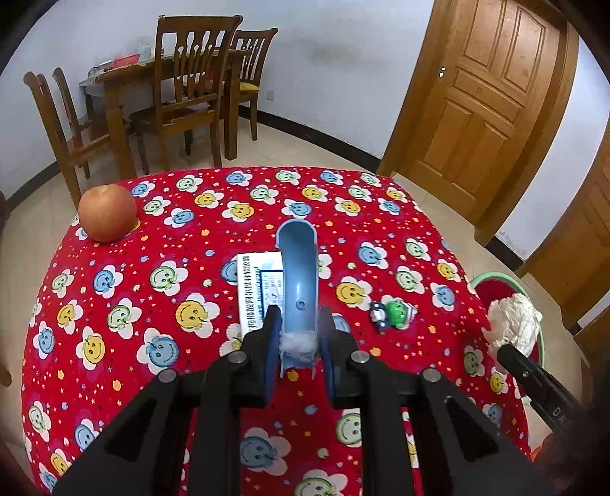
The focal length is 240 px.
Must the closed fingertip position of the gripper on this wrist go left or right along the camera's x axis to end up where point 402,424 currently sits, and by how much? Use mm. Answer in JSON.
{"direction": "right", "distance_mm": 26}

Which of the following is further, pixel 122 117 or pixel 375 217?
pixel 122 117

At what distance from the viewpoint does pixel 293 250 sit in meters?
0.118

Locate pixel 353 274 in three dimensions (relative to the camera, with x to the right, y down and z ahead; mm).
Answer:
(52, 22, 236)

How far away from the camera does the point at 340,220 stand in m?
0.290

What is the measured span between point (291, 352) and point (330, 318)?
2.4 cm

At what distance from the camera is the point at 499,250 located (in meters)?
1.240

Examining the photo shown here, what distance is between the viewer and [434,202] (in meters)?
1.536

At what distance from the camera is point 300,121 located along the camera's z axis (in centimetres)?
173.3

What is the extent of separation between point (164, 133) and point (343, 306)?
107.6 centimetres

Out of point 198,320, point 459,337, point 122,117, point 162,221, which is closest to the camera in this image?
point 198,320

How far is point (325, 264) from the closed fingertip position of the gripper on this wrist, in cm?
11.2

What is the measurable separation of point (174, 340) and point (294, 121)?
1983 millimetres

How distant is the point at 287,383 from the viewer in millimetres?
155

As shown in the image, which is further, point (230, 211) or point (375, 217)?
point (375, 217)

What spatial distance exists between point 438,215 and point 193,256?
163.1cm

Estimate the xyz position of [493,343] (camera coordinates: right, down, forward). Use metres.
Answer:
(0.164, 0.077, 0.140)

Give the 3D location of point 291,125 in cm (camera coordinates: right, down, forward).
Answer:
(-9.2, -107.8, 179.0)

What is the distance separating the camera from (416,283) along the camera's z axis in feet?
0.786

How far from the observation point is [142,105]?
1.323m

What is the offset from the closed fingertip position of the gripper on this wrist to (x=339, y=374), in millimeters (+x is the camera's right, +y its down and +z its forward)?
(13, 6, -59)

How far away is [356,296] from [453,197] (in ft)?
5.738

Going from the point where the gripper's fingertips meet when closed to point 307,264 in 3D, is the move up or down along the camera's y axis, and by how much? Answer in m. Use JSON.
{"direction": "up", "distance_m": 0.029}

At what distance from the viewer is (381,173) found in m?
1.572

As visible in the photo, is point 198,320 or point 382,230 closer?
point 198,320

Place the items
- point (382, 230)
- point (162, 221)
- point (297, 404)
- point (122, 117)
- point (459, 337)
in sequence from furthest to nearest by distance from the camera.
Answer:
point (122, 117) > point (382, 230) > point (162, 221) > point (459, 337) > point (297, 404)

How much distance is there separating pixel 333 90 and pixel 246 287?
174.8 centimetres
